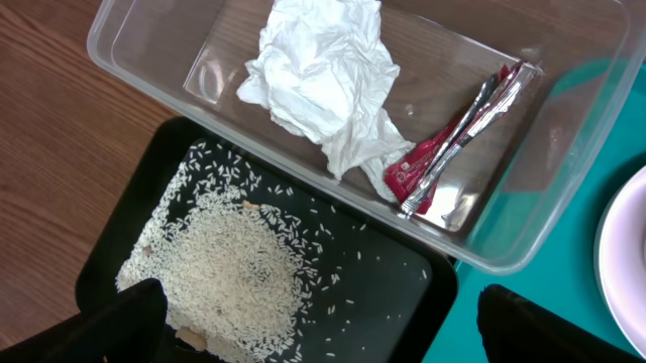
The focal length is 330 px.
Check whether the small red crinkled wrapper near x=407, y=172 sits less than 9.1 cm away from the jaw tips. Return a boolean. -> False
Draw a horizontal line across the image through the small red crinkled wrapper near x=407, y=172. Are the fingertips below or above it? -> Below.
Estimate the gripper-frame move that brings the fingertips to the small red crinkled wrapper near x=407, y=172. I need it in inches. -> 2.6 in right / 1.4 in down / 6.6 in forward.
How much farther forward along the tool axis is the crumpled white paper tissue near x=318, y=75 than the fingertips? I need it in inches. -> 8.2 in.
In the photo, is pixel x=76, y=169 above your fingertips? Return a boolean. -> True.
